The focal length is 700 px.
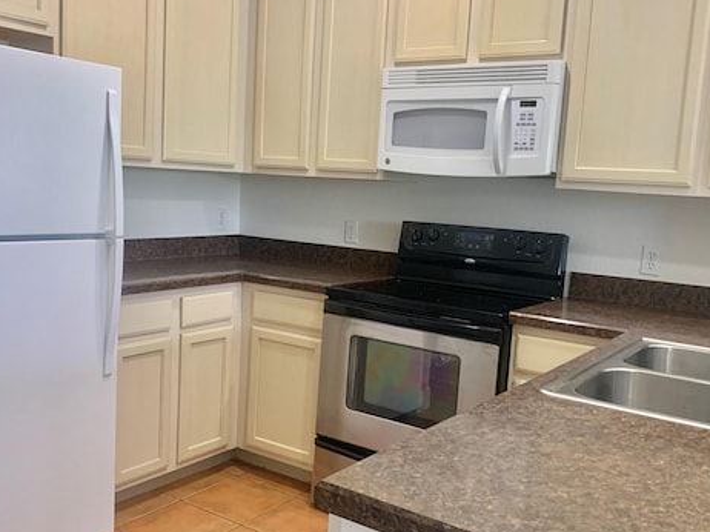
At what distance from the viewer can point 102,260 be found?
231cm

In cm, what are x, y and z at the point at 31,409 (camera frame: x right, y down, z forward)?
(-100, 45, 218)

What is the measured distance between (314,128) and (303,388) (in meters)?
1.16

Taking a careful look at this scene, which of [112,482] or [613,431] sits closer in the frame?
[613,431]

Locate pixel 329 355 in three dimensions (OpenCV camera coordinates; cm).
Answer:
(-10, 37, 287)

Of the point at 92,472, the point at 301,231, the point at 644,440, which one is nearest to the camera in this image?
the point at 644,440

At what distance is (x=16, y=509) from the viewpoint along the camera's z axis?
7.12ft

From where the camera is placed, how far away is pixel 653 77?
7.77 ft

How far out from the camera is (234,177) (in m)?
3.78

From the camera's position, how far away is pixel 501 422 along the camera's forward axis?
4.13ft

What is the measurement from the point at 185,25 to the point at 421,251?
1432mm

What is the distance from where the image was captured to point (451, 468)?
3.42 feet

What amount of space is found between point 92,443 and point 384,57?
1.89m

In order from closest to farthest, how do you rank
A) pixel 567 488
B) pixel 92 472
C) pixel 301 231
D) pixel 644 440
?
1. pixel 567 488
2. pixel 644 440
3. pixel 92 472
4. pixel 301 231

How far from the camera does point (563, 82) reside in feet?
8.27

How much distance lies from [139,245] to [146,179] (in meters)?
0.31

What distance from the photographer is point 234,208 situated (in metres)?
3.81

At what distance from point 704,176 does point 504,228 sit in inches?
34.3

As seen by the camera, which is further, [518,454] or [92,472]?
[92,472]

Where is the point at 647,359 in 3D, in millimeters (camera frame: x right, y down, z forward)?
(826, 262, 1985)

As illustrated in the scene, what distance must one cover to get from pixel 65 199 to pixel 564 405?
5.30ft

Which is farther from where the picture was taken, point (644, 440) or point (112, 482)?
point (112, 482)

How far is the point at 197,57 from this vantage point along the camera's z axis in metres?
3.15
